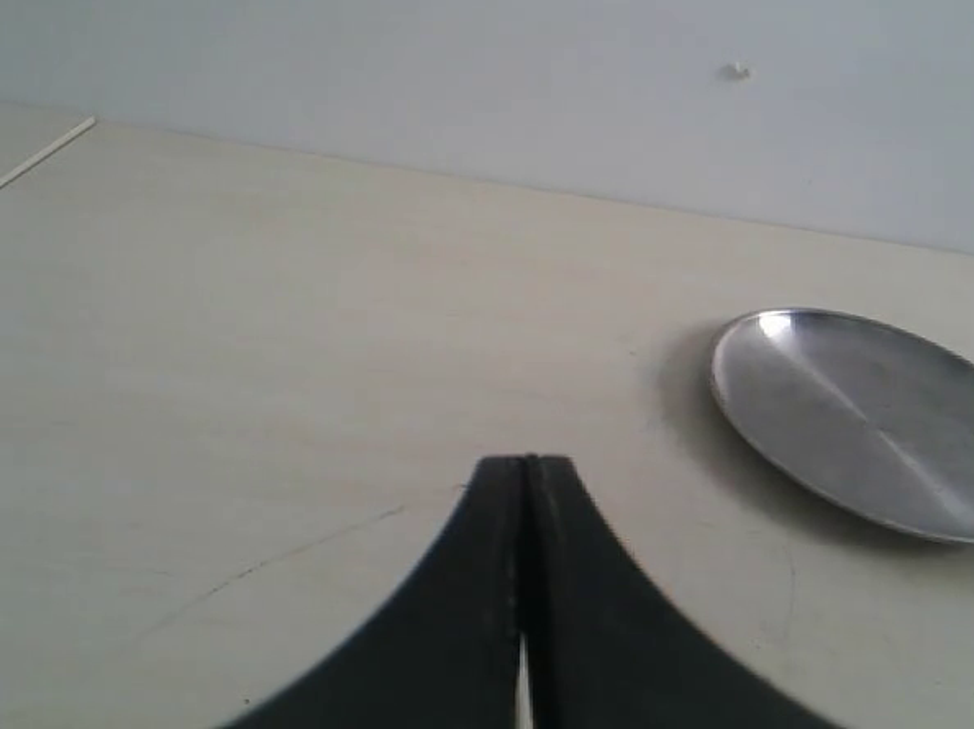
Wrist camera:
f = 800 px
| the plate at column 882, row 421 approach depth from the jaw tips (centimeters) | 32.4 |
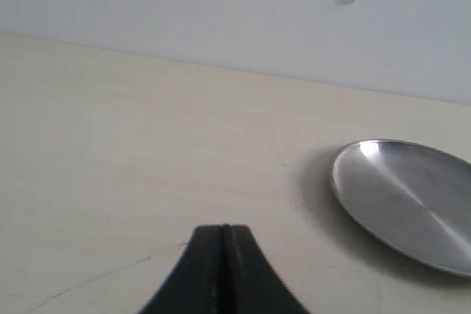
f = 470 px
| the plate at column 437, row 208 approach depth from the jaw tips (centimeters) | 32.2 |
